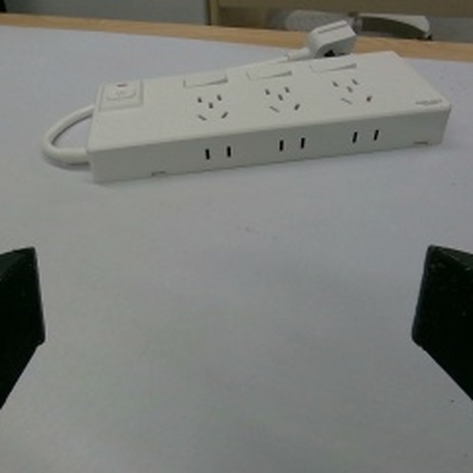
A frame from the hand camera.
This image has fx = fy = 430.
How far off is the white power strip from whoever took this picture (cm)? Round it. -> 26 centimetres.
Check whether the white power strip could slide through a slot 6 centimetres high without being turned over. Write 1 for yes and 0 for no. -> 1
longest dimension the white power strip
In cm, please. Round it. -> 21 centimetres.
